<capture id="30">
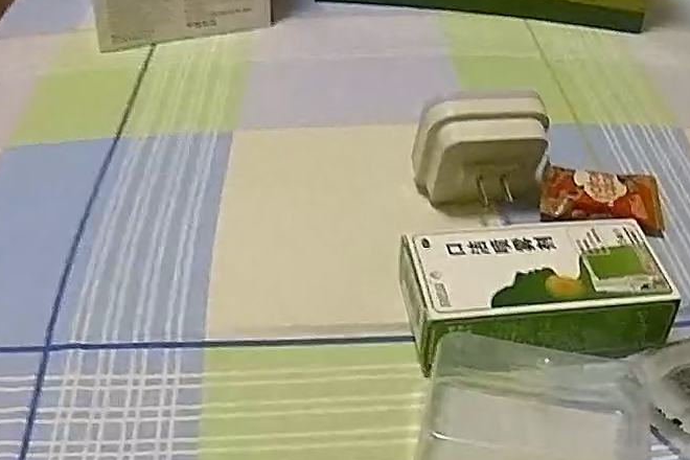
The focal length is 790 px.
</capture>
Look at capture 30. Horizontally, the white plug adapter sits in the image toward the right.
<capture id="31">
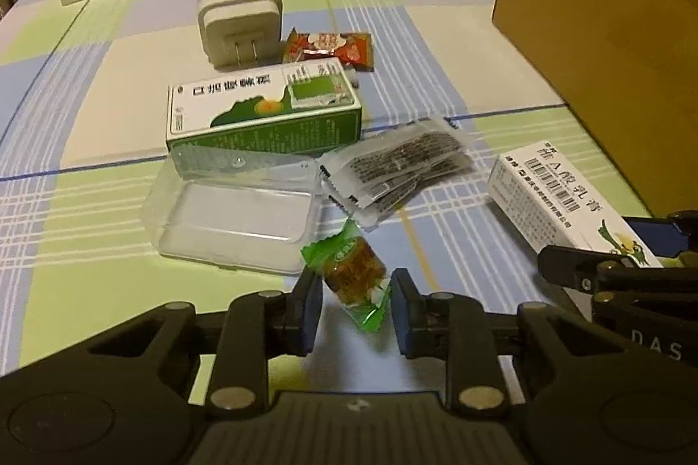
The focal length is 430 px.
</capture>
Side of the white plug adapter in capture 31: left.
